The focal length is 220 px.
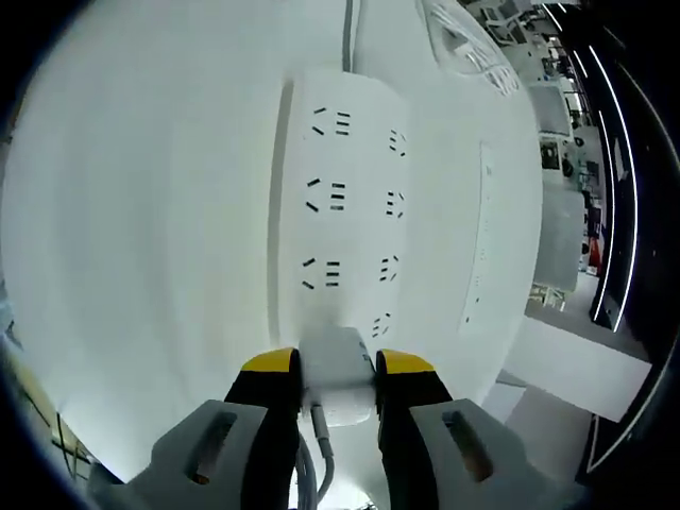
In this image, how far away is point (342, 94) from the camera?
110 mm

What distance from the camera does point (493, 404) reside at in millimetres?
747

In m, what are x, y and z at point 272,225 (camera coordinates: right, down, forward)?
(-0.041, -0.017, 0.134)

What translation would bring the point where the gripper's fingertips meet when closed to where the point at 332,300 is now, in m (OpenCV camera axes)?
(-0.015, -0.028, 0.004)

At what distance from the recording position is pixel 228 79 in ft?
0.32

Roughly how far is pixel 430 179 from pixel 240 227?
6.87 inches

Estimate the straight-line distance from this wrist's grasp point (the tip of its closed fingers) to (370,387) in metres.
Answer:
0.04

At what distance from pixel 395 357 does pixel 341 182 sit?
0.09 meters

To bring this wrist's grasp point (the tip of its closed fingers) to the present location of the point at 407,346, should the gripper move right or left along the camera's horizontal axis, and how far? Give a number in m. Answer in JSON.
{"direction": "right", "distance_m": 0.066}

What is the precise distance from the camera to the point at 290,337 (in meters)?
0.13

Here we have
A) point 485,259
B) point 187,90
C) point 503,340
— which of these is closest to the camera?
point 187,90

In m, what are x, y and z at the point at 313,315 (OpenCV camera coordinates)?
(-0.015, 0.036, 0.130)

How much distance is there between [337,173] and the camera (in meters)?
0.12

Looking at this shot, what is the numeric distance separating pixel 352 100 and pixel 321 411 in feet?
0.54

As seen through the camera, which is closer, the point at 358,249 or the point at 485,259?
the point at 358,249

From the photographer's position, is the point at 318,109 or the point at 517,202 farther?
the point at 517,202

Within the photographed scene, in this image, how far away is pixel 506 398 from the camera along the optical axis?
2.314 ft

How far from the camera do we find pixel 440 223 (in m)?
0.22

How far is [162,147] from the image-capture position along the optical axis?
0.09m

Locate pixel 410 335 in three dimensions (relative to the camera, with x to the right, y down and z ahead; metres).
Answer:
(0.079, 0.090, 0.229)

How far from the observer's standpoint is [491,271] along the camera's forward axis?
0.32 meters

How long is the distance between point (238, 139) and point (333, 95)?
0.204 ft

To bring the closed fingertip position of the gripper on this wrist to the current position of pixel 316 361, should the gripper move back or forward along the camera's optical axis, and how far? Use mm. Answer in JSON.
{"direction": "back", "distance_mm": 37}

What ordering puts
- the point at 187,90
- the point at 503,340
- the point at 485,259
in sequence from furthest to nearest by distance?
the point at 503,340 → the point at 485,259 → the point at 187,90

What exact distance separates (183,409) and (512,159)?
613 mm

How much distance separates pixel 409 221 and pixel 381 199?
0.07 meters

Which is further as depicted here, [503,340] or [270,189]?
[503,340]
